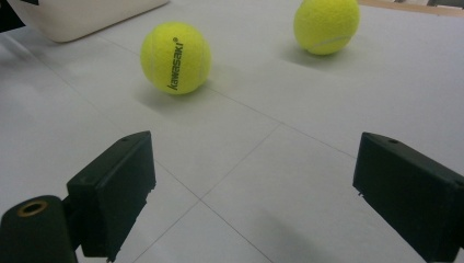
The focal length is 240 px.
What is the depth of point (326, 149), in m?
0.178
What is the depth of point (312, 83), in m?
0.236
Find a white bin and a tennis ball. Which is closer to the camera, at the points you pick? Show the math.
White bin: pixel (67, 19), depth ≈ 33.8 cm
Tennis ball: pixel (174, 52), depth ≈ 19.9 cm
Depths: 19.9 < 33.8
Answer: tennis ball
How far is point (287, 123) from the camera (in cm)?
20.0
